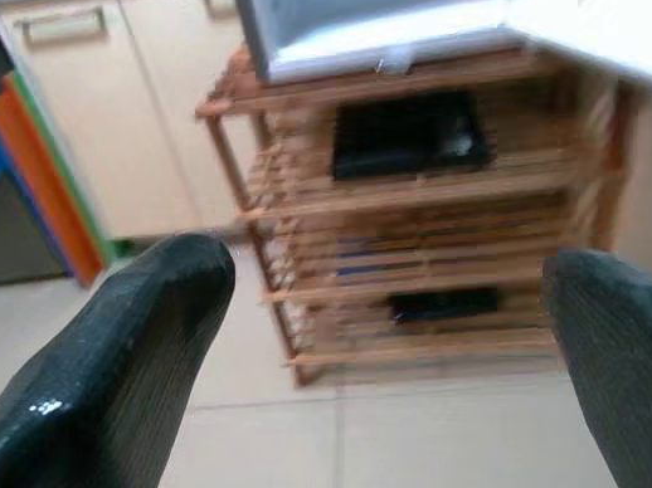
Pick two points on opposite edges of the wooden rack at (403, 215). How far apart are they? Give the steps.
Physical size ≈ 58.3 cm
Endpoints: (243, 217), (613, 213)
Size in the image = sqrt((613 - 243)^2 + (217 - 213)^2) = 370 px
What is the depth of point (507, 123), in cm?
91.3
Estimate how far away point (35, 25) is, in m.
1.151
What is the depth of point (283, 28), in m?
0.806
